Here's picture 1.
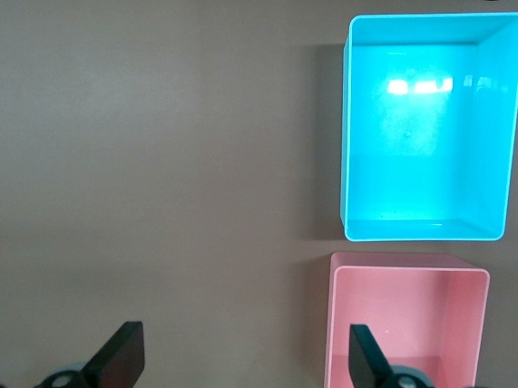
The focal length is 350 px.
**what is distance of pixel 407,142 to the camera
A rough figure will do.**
The estimated depth of pixel 407,142 from the camera is 24in.

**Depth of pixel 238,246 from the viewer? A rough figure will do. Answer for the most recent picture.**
Along the camera's viewing axis, pixel 238,246 is 25in out.

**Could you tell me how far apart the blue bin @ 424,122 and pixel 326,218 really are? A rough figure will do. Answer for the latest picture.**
The vector from the blue bin @ 424,122 to pixel 326,218 has a length of 9in.

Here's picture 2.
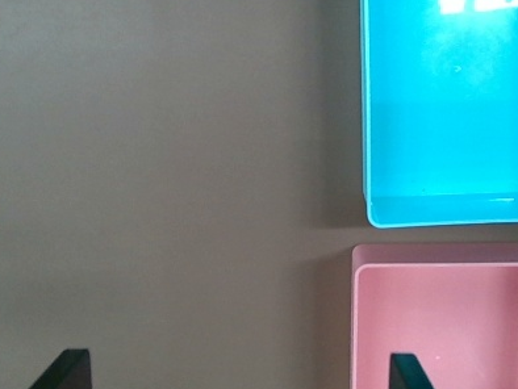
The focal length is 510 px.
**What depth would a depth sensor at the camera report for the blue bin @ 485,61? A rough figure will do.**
From the viewpoint of this photo, the blue bin @ 485,61 is 23in away.

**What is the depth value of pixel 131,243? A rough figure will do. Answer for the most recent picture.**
The z-distance from the camera to pixel 131,243 is 26in.

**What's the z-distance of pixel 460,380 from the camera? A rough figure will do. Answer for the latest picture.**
Pixel 460,380 sits 26in from the camera.

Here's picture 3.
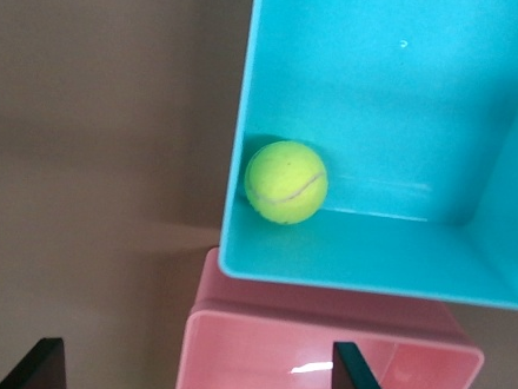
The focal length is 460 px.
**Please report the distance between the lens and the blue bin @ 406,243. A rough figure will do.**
From the lens, the blue bin @ 406,243 is about 16in away.

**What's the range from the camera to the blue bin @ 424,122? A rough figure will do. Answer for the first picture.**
The estimated depth of the blue bin @ 424,122 from the camera is 23in.

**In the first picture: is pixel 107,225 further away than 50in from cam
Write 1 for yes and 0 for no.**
0

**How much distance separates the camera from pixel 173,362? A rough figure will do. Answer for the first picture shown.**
The range from the camera to pixel 173,362 is 27in.

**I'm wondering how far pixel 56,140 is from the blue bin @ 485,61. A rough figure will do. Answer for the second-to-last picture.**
The direct distance between the blue bin @ 485,61 and pixel 56,140 works out to 21in.

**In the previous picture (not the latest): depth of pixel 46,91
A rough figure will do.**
The image puts pixel 46,91 at a depth of 24in.

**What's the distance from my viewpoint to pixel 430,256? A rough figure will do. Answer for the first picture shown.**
The z-distance from the camera to pixel 430,256 is 23in.

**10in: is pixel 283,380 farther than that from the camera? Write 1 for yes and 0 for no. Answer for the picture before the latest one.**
1

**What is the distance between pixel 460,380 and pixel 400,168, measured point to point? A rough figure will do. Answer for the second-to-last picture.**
Measured point to point, pixel 460,380 and pixel 400,168 are 12in apart.

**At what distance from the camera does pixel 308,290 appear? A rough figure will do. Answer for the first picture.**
Judging by eye, pixel 308,290 is 25in from the camera.

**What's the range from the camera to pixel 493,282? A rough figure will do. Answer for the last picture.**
Measured from the camera, pixel 493,282 is 15in away.

